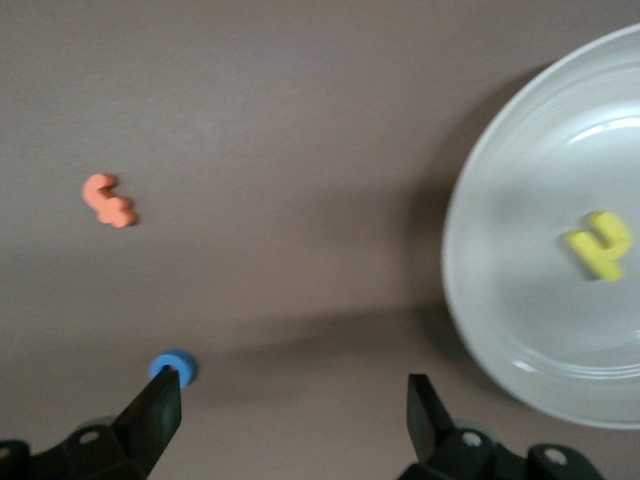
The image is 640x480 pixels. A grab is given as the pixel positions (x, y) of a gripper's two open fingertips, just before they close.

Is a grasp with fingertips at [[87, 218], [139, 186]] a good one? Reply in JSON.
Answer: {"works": true}

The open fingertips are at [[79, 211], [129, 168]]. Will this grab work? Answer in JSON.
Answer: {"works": true}

